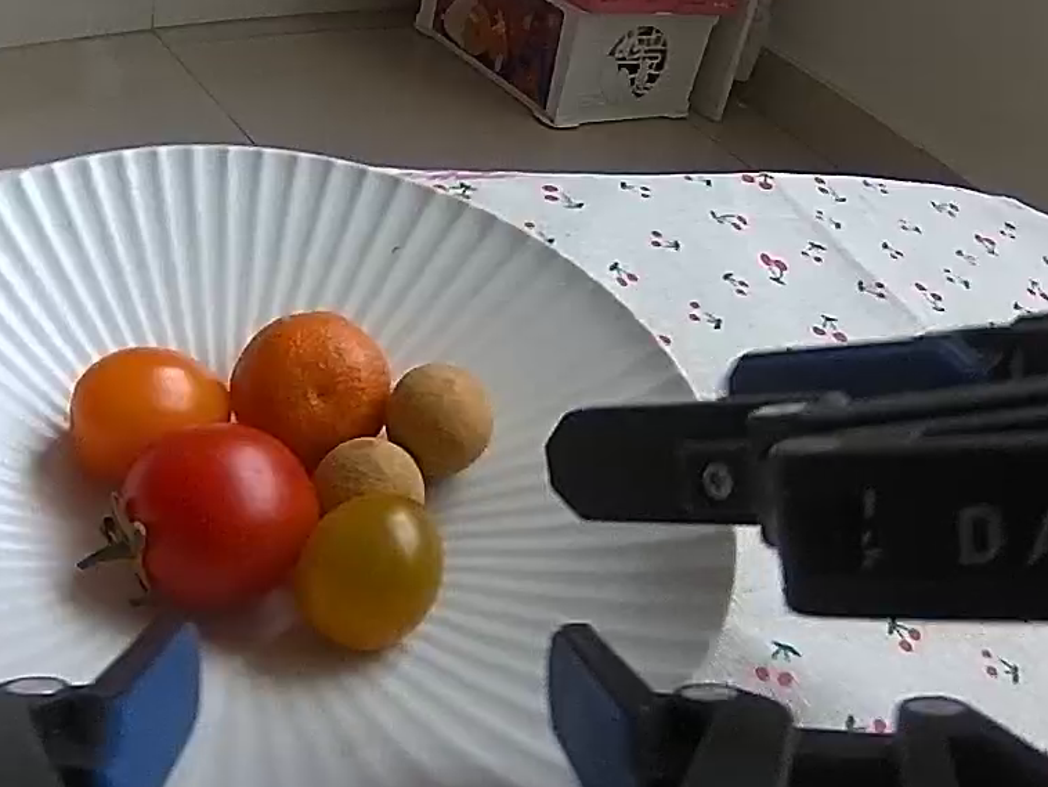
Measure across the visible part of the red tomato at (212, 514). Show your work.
Physical span ≈ 3.7 cm
Edge pixels: (129, 472), (296, 558)
Span in the image = √((296 - 129)² + (558 - 472)²) = 188 px
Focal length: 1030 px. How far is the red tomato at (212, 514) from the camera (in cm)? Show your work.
Distance = focal length · physical span / span in the image = 1030 · 3.7 / 188 = 20.3 cm
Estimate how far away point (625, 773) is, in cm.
10.3
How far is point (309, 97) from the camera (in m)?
1.152
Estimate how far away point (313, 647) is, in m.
0.203
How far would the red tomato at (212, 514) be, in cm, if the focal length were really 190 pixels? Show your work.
Distance = focal length · physical span / span in the image = 190 · 3.7 / 188 = 3.7 cm
